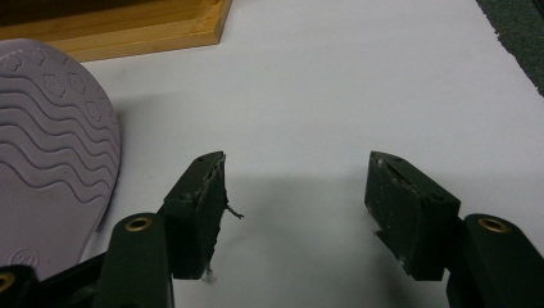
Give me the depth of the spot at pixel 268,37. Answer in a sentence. Looking through the camera, the spot at pixel 268,37 is about 7.2 inches away.
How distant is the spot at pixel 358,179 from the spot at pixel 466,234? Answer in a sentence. The direct distance between the spot at pixel 466,234 and the spot at pixel 358,179 works out to 2.3 inches.
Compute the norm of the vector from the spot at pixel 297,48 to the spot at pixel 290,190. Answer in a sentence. The straight-line distance between the spot at pixel 297,48 and the spot at pixel 290,190 is 3.8 inches.
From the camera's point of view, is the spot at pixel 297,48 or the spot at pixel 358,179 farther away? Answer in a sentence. For the spot at pixel 358,179 versus the spot at pixel 297,48, the deeper object is the spot at pixel 297,48.
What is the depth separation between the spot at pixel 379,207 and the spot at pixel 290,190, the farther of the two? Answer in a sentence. The depth of the spot at pixel 290,190 exceeds that of the spot at pixel 379,207 by 1.5 inches.
